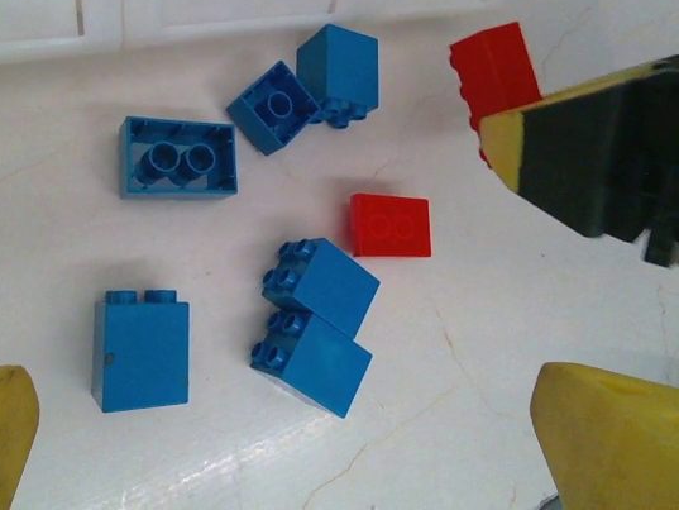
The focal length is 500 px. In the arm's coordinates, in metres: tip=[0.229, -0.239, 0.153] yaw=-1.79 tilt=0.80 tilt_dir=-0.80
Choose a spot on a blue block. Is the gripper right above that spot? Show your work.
Blue block: pixel (140, 335)
Going straight down, the gripper lands at: (145, 349)
Gap right in the picture ≈ -0.002 m
Gap up in the picture ≈ 0.005 m
Picture right, in the arm's axes = (cos(yaw), sin(yaw)) = (cos(-1.79), sin(-1.79)) = (-0.217, -0.976)
Picture up, in the arm's axes = (-sin(yaw), cos(yaw)) = (0.976, -0.217)
Move = gap right × picture right + gap up × picture up = -0.002 × (-0.217, -0.976) + 0.005 × (0.976, -0.217) = (0.005, 0.001) m
Goal = tip + move = (0.229, -0.239) + (0.005, 0.001) = (0.234, -0.238) m
Length of the move = √(0.005² + 0.001²) = 0.005 m
Lined up (within 0.02 m)? 0.005 < 0.02, so yes
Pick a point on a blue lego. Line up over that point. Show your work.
Blue lego: pixel (338, 61)
Going straight down, the gripper lands at: (145, 349)
Gap right in the picture ≈ 0.088 m
Gap up in the picture ≈ 0.132 m
Picture right, in the arm's axes = (cos(yaw), sin(yaw)) = (cos(-1.79), sin(-1.79)) = (-0.217, -0.976)
Picture up, in the arm's axes = (-sin(yaw), cos(yaw)) = (0.976, -0.217)
Move = gap right × picture right + gap up × picture up = 0.088 × (-0.217, -0.976) + 0.132 × (0.976, -0.217) = (0.110, -0.115) m
Goal = tip + move = (0.229, -0.239) + (0.110, -0.115) = (0.339, -0.354) m
Length of the move = √(0.110² + (-0.115)²) = 0.159 m
Lined up before moving (within 0.02 m)? 0.159 ≥ 0.02, so no
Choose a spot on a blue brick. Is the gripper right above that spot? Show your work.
Blue brick: pixel (304, 352)
Going straight down, the gripper lands at: (145, 349)
Gap right in the picture ≈ 0.068 m
Gap up in the picture ≈ -0.005 m
Picture right, in the arm's axes = (cos(yaw), sin(yaw)) = (cos(-1.79), sin(-1.79)) = (-0.217, -0.976)
Picture up, in the arm's axes = (-sin(yaw), cos(yaw)) = (0.976, -0.217)
Move = gap right × picture right + gap up × picture up = 0.068 × (-0.217, -0.976) + (-0.005) × (0.976, -0.217) = (-0.020, -0.065) m
Goal = tip + move = (0.229, -0.239) + (-0.020, -0.065) = (0.209, -0.304) m
Length of the move = √((-0.020)² + (-0.065)²) = 0.068 m
Lined up (within 0.02 m)? 0.068 ≥ 0.02, so no
